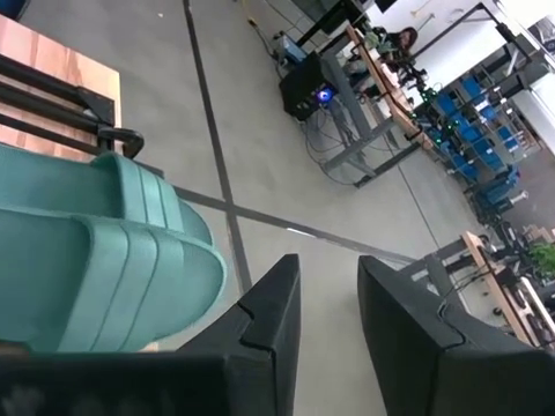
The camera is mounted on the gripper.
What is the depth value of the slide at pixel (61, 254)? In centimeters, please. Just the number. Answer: 27.0
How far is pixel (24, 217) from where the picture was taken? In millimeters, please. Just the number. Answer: 273
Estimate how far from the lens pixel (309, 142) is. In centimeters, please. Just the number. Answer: 348.7
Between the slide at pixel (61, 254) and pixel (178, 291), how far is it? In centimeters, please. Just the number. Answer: 8.8
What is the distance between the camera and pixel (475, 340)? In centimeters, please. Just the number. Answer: 5.9
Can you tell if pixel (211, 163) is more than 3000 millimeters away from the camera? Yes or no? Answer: no
